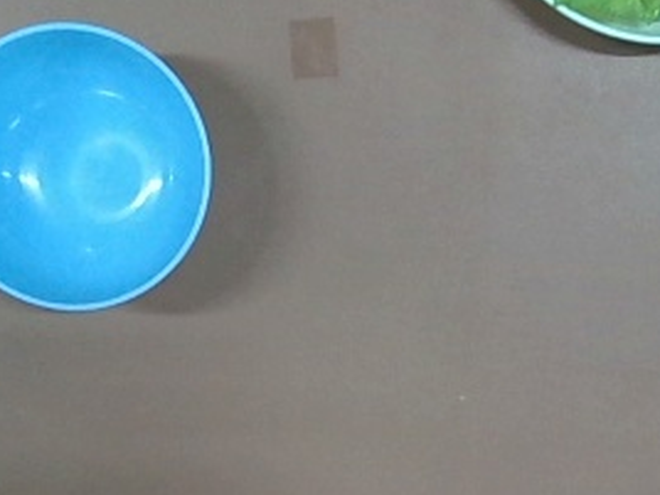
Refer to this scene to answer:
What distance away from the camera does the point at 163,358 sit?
522mm

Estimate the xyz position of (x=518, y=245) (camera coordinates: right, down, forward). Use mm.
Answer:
(101, -1, 514)

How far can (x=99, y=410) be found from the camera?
1.720 ft

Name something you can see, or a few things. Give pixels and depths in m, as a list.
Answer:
- blue bowl (67,166): 0.510 m

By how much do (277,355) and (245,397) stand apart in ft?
0.096

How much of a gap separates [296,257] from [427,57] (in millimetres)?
125

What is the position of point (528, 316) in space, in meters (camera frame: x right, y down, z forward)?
(0.108, 0.038, 0.515)

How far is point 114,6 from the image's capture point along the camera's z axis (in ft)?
1.690

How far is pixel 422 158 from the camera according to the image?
513 mm

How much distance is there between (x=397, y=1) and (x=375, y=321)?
0.168m

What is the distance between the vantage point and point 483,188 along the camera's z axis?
51.3 centimetres

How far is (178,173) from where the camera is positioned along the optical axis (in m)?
0.500

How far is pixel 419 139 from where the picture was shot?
51.3cm

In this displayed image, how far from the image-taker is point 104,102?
0.505 m
